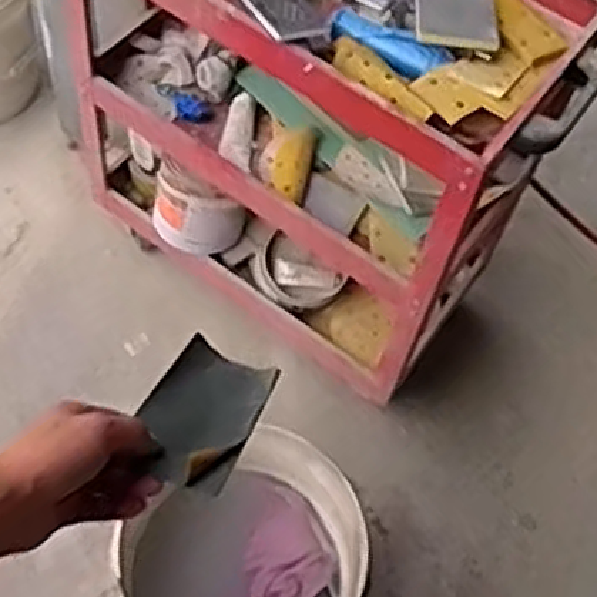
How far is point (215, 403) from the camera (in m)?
0.646
